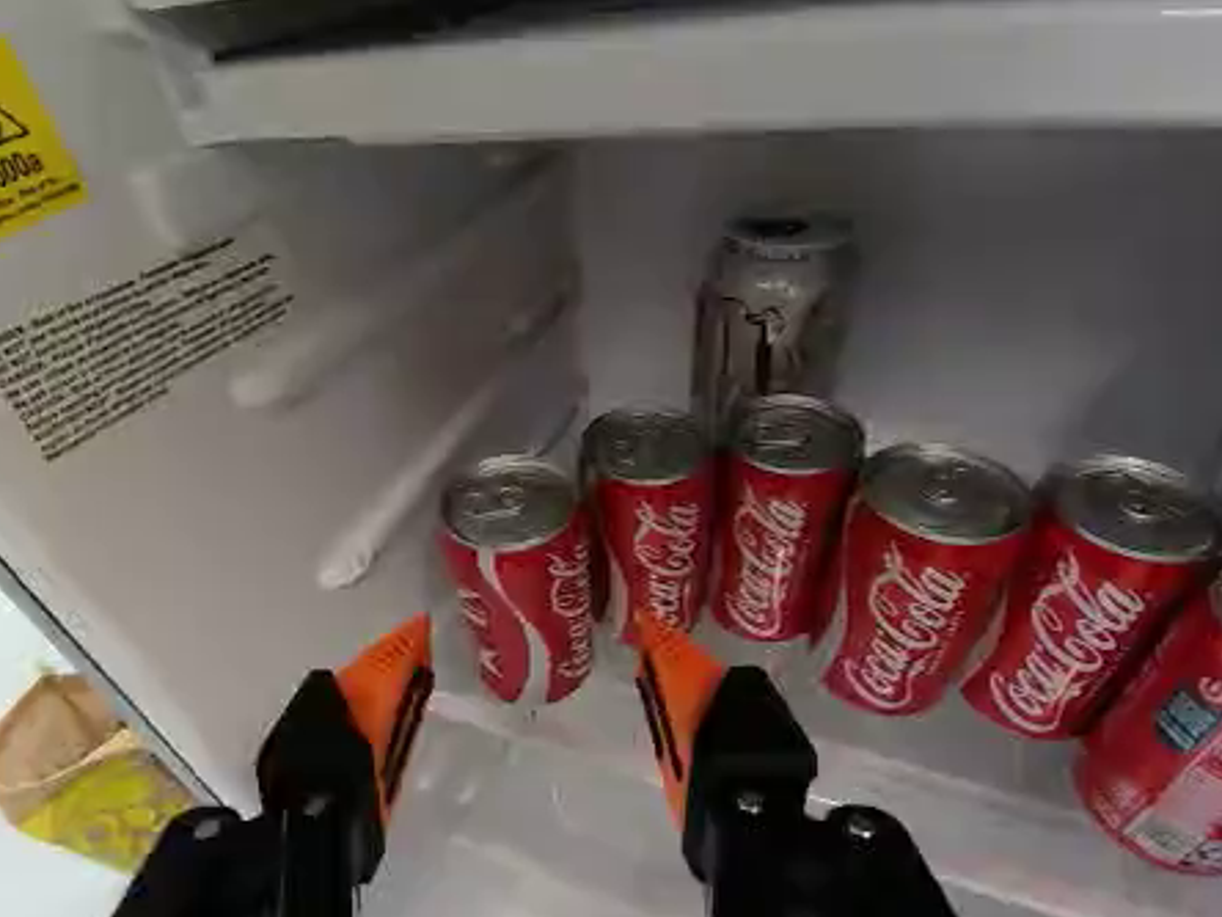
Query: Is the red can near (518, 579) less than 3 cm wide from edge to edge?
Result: No
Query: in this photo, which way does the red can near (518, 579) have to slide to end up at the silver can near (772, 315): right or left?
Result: Right
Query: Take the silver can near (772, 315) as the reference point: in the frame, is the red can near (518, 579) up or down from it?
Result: Down
